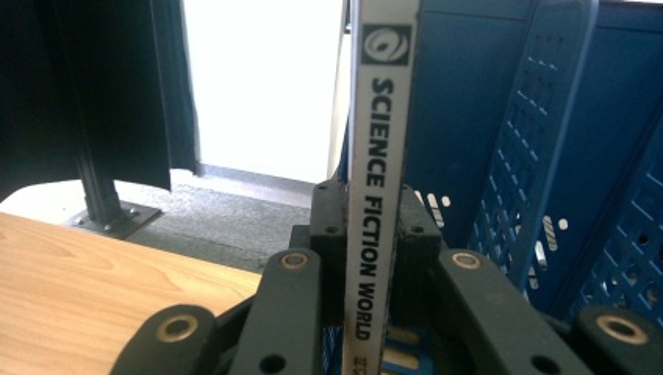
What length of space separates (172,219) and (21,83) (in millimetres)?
711

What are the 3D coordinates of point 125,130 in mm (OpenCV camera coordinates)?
(-790, -218, 1303)

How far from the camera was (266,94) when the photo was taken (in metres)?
1.680

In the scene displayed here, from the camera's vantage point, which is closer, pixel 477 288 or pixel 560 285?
pixel 477 288

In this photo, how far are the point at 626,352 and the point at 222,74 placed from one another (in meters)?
1.826

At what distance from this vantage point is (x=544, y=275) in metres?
0.258

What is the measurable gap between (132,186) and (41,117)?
577 millimetres

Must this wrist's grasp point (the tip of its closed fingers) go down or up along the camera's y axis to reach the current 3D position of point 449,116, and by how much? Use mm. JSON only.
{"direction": "up", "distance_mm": 54}

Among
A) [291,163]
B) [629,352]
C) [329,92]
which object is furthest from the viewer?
[291,163]

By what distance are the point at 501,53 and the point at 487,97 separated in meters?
0.027

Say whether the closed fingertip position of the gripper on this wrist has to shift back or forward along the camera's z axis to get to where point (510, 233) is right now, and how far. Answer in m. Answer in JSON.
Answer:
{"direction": "forward", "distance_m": 0.053}

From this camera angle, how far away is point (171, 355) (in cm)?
5.0

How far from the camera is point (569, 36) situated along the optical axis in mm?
138

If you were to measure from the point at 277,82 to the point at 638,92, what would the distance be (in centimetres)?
157.8

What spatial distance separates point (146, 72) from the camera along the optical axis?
1.206 meters

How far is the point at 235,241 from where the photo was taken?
143.5 cm

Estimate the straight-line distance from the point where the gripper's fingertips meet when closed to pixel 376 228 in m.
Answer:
0.048

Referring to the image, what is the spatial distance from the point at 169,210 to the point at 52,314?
138.8 centimetres

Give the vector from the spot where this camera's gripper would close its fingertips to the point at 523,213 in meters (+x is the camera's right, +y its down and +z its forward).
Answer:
(0.074, 0.005, 0.033)

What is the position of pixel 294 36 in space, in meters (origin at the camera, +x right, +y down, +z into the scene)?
(-0.164, -0.686, 1.545)

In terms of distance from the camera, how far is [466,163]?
0.239 meters

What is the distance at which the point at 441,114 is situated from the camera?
0.752ft

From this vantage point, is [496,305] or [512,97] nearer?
[496,305]

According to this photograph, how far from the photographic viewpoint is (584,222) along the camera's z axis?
23.4cm

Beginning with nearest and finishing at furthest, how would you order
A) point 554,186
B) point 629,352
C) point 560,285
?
point 629,352
point 554,186
point 560,285

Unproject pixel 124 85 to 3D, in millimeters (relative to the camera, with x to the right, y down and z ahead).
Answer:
(-750, -371, 1227)

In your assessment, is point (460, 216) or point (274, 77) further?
point (274, 77)
